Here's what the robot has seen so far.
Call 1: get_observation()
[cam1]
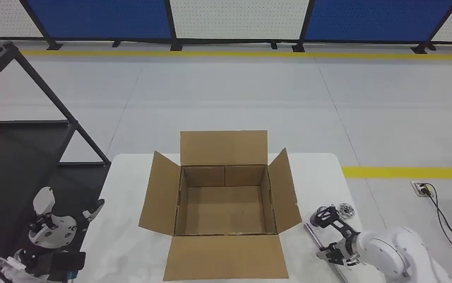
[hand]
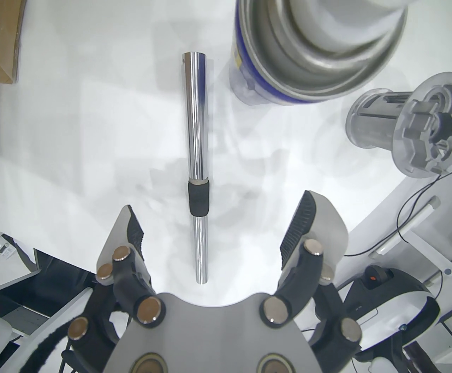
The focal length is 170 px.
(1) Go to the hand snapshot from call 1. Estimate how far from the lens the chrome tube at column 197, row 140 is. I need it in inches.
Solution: 5.3
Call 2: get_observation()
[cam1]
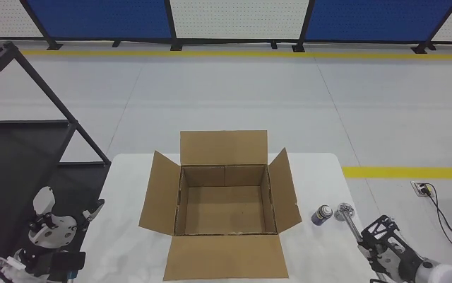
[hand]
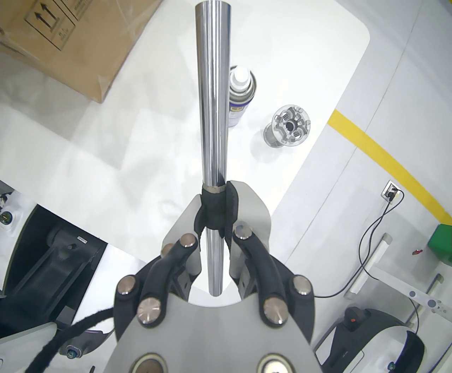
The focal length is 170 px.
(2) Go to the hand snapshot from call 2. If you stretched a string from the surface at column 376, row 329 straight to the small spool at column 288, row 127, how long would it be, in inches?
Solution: 50.4
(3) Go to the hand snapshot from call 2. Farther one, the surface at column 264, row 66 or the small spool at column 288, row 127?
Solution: surface at column 264, row 66
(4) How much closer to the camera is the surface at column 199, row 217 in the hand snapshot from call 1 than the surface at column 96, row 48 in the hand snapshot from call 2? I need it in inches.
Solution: 1.6
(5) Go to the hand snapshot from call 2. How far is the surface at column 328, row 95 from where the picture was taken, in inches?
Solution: 11.8
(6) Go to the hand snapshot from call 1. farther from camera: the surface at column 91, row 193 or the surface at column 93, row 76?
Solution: surface at column 91, row 193
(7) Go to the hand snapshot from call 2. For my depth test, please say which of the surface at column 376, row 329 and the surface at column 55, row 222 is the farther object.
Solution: surface at column 376, row 329
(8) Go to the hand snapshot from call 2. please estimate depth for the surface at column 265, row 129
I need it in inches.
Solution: 11.4
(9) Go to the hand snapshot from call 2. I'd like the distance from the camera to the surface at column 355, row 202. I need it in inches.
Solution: 38.9
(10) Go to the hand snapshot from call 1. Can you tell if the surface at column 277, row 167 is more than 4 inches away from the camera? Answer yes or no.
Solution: yes
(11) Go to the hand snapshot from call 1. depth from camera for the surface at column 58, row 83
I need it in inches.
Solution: 5.0
